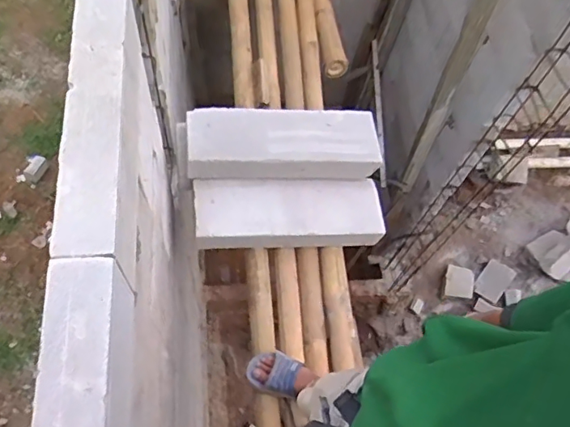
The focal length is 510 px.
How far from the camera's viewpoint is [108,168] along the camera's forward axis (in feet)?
2.663

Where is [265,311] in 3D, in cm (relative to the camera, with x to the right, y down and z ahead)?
(-6.4, 30.6, 157.4)

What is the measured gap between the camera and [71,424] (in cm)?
64.1

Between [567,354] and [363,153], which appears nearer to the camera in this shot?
[567,354]

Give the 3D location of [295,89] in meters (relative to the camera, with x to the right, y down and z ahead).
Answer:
(0.030, -0.469, 1.964)

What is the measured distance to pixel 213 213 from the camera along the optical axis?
1.539m

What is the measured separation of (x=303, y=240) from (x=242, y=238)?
197 millimetres

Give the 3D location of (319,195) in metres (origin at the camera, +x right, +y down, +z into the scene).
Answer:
(0.103, -0.057, 1.647)

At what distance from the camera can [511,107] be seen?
2005 mm

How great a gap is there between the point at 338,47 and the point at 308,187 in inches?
30.84

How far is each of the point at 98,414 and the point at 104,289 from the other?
175 millimetres

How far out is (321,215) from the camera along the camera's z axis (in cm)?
162.3

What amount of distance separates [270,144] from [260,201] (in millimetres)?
179

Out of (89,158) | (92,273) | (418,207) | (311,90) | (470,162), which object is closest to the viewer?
(92,273)

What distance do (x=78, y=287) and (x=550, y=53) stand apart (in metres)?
1.630

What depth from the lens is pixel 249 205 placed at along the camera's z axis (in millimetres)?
1576

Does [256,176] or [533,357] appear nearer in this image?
[533,357]

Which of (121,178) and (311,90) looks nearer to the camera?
(121,178)

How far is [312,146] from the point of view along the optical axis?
5.199 feet

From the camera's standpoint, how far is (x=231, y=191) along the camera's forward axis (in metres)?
1.571

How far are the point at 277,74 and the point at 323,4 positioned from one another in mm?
494

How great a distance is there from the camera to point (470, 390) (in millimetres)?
387

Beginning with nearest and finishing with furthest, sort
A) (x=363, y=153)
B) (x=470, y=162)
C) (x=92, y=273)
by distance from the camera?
(x=92, y=273)
(x=363, y=153)
(x=470, y=162)
